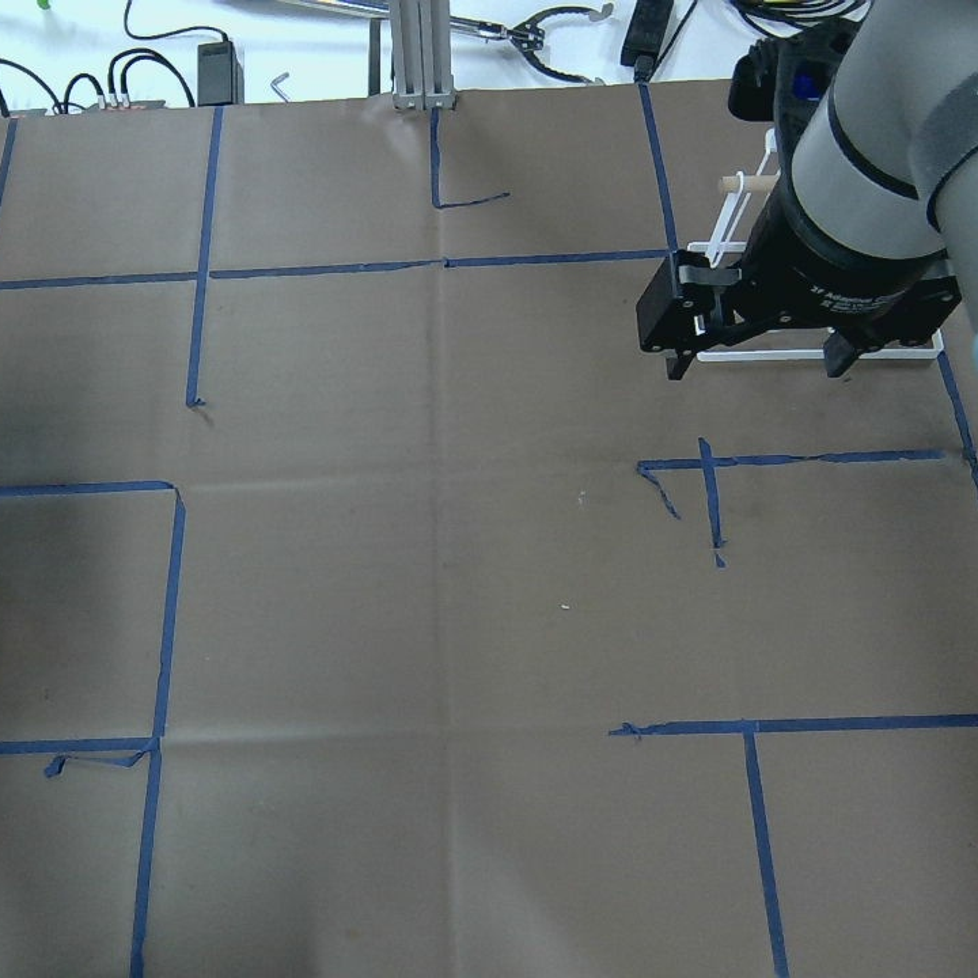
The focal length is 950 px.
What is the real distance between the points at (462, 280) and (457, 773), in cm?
49.0
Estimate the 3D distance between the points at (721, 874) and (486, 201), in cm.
68.4
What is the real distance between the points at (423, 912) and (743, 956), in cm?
24.1
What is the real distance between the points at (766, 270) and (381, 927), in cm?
56.1
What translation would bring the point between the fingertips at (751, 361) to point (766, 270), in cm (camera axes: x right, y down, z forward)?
-3.8, -2.4, -12.7
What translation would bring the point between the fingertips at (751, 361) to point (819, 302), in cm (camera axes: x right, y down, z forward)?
-1.7, -0.8, -13.5
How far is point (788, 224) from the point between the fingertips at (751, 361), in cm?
16.3
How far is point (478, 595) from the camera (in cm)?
83.3
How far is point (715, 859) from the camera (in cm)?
73.7
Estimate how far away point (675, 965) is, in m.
0.71
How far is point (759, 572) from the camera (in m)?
0.83
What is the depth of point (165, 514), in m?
0.88
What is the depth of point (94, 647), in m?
0.83
